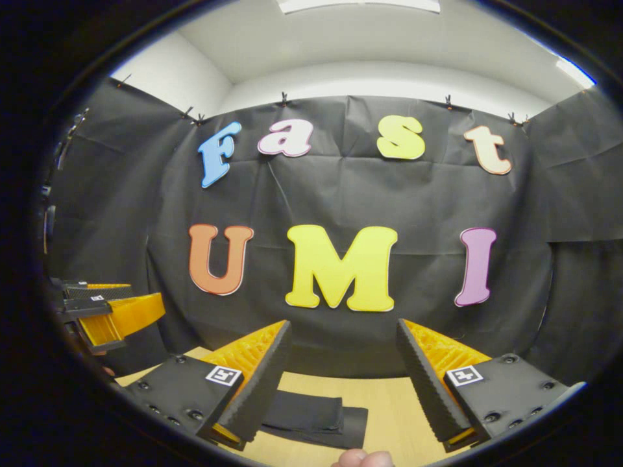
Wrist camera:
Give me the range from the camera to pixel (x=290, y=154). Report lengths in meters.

0.801 m

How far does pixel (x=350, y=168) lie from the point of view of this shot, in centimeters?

73.0 cm

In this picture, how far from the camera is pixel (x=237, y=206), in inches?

30.8 in

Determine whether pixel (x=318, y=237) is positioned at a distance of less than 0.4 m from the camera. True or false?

False

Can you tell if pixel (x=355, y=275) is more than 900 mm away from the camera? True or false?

False

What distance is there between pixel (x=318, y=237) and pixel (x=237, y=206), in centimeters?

36.0 cm

